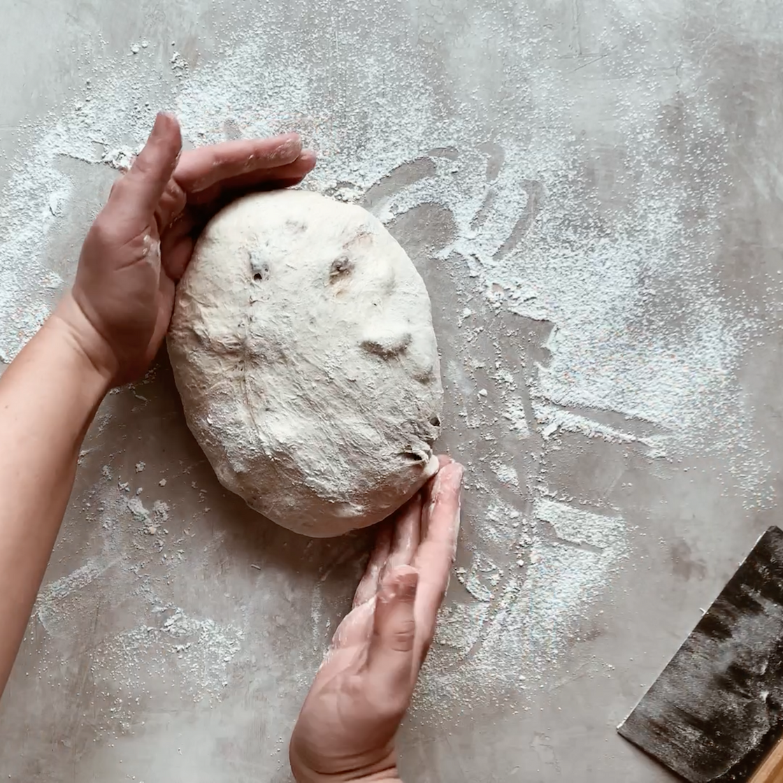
> To pick up the round dough @ [307, 361], how wide is it across?
Around 160mm.
> The round dough @ [307, 361] — depth?
Around 571mm.
